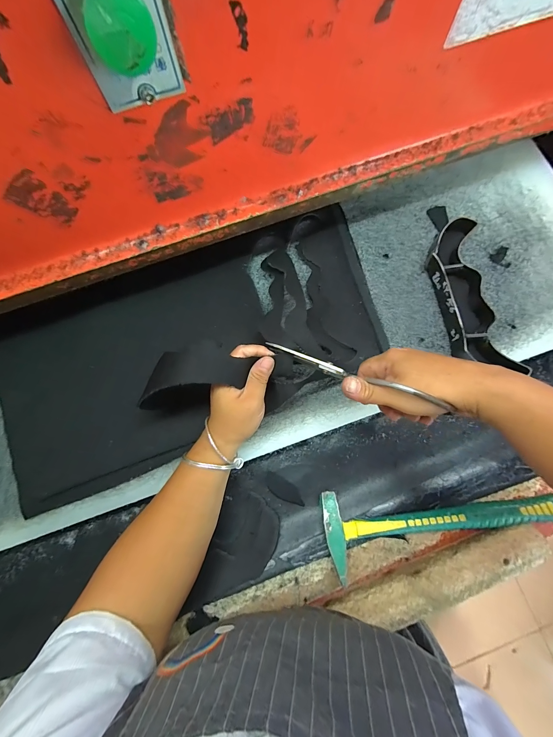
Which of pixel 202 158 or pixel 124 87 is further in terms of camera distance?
pixel 202 158

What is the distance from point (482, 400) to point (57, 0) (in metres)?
0.383

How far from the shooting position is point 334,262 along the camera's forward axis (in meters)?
0.419

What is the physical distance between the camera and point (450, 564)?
1.101ft

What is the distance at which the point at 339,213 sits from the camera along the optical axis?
44.2 centimetres

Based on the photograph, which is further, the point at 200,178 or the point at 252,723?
the point at 200,178

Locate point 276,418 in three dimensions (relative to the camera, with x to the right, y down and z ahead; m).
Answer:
(0.000, 0.069, 0.384)

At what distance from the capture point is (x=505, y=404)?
0.716 ft

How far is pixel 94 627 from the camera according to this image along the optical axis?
9.49 inches

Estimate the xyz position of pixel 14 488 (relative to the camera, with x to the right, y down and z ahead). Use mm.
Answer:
(-336, 154, 363)

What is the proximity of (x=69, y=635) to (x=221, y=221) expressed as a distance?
16.94 inches

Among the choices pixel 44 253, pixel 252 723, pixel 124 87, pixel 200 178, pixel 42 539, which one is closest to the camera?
pixel 252 723

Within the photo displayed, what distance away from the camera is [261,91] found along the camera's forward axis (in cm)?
24.7

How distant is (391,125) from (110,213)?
33.3 centimetres

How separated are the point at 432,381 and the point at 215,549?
0.334 m

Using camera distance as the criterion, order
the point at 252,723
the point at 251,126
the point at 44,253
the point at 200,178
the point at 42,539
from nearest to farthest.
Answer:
the point at 252,723 < the point at 251,126 < the point at 200,178 < the point at 44,253 < the point at 42,539

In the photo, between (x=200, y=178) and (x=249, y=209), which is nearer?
(x=200, y=178)

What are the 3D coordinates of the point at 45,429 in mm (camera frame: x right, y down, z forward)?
(-314, 83, 385)

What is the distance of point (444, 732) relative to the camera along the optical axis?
0.517ft

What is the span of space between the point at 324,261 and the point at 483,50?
0.250 metres

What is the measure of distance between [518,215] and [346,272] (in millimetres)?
297

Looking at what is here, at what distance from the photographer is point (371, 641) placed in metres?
0.213

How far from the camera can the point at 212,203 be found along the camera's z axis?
33.7cm
